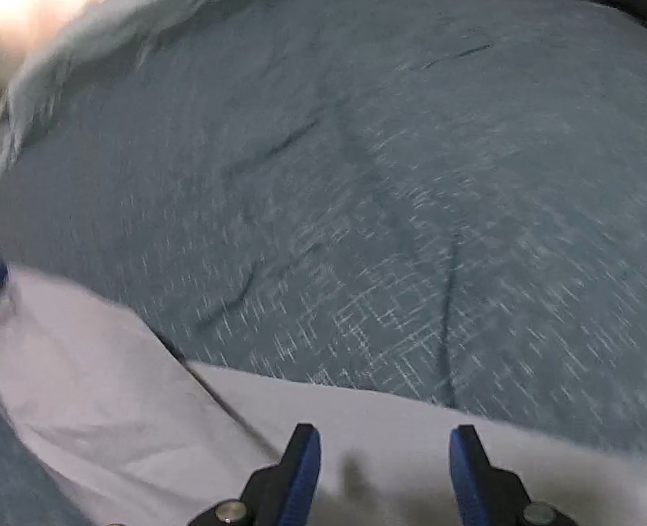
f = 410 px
- Of the two, the spot at pixel (x=74, y=445) and the spot at pixel (x=188, y=57), which is closest to the camera?
- The spot at pixel (x=74, y=445).
- Quick one: depth of the spot at pixel (x=226, y=312) in m?
- 0.225 meters.
- quick check: the spot at pixel (x=522, y=263) or the spot at pixel (x=237, y=96) closer to cam?
- The spot at pixel (x=522, y=263).
- In three-dimensional space, how far apart are the spot at pixel (x=407, y=414) and the spot at pixel (x=226, y=312) in m?
- 0.114 meters.
- What depth does the camera see the spot at pixel (x=609, y=251) at in m?
- 0.195 meters.
